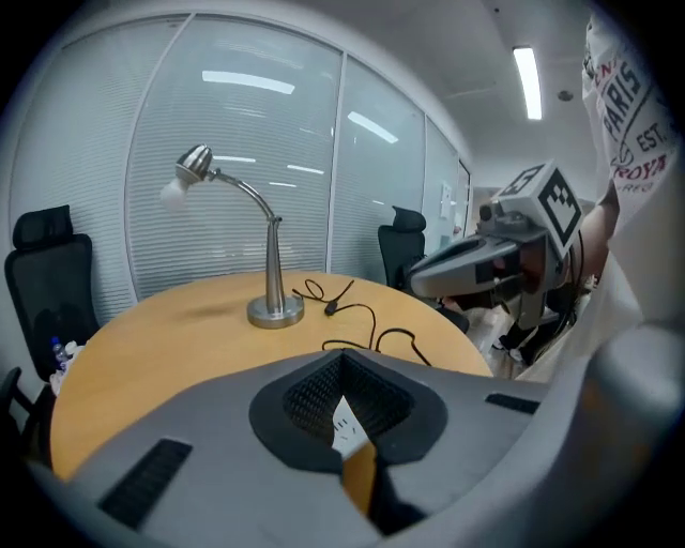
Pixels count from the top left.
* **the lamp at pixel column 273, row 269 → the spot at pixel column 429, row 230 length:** 1854 mm
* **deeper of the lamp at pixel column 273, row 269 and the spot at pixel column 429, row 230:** The spot at pixel column 429, row 230
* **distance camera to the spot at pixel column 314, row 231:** 922 mm
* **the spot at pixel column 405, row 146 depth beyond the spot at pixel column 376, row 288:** 503 mm
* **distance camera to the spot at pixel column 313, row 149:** 771 mm
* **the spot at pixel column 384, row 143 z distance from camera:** 1029 mm
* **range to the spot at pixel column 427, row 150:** 1361 mm
